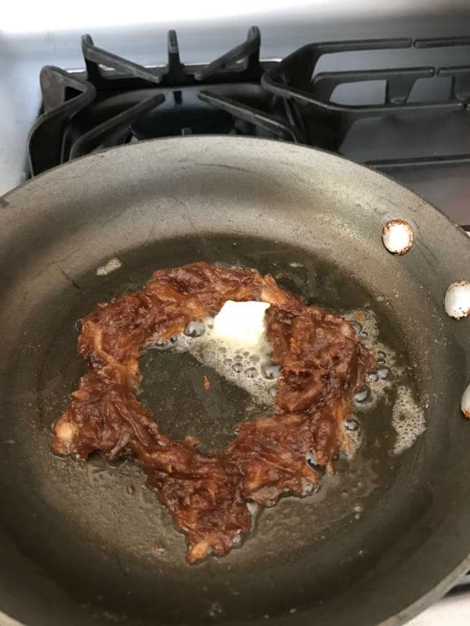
<question>Measure the width of the pat of butter at [240, 322] from the image.</question>
<answer>about 2.8 cm</answer>
<question>Measure the width of the browned food in pan at [257, 443] from the image.</question>
<answer>about 14.9 cm</answer>
<question>So how far away from us is the pat of butter at [240, 322] in this picture?</question>
<answer>about 49.1 cm</answer>
